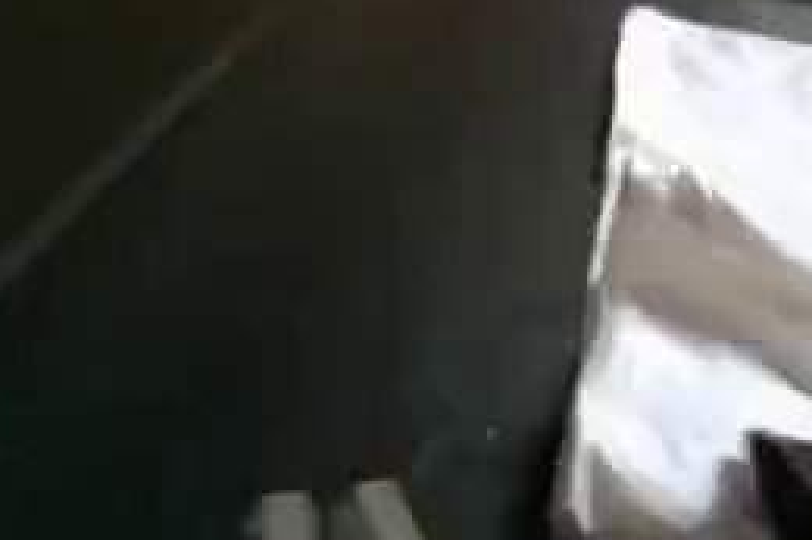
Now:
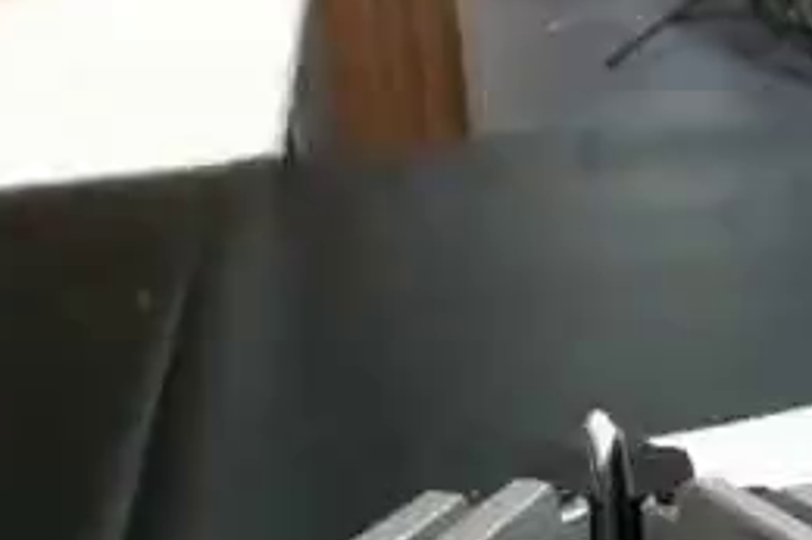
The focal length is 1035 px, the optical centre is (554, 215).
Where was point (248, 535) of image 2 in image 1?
[294, 139]
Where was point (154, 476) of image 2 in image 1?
[228, 84]
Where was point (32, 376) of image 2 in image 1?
[149, 3]
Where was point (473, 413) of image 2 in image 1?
[528, 124]
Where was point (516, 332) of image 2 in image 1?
[591, 88]
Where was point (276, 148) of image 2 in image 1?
out of view
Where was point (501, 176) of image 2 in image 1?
out of view
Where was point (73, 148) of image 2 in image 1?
out of view
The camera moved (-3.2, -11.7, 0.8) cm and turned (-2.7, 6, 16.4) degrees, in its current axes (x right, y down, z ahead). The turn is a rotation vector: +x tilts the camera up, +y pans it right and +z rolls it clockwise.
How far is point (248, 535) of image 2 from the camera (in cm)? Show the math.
Match in image 1: (294, 139)
Lens distortion: small
Without the rotation = (294, 139) rotated by (2.7, -6, -16.4) degrees = (157, 182)
Parallax in y = 182 - 535 = -353 px
Pixels from centre = 182 - 215 = -33 px
Depth = (focal length * move down - pixels from centre * move ahead) / parallax = (1035 * (-11.7) - (-33) * 0.8) / (-353) = (-12109.5 - (-26.4)) / (-353) = -12083.1 / (-353) = 34.2 cm
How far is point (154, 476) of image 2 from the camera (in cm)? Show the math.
Match in image 1: (228, 84)
Lens distortion: small
Without the rotation = (228, 84) rotated by (2.7, -6, -16.4) degrees = (71, 146)
Parallax in y = 146 - 476 = -330 px
Pixels from centre = 146 - 215 = -69 px
Depth = (focal length * move down - pixels from centre * move ahead) / parallax = (1035 * (-11.7) - (-69) * 0.8) / (-330) = (-12109.5 - (-55.2)) / (-330) = -12054.3 / (-330) = 36.5 cm
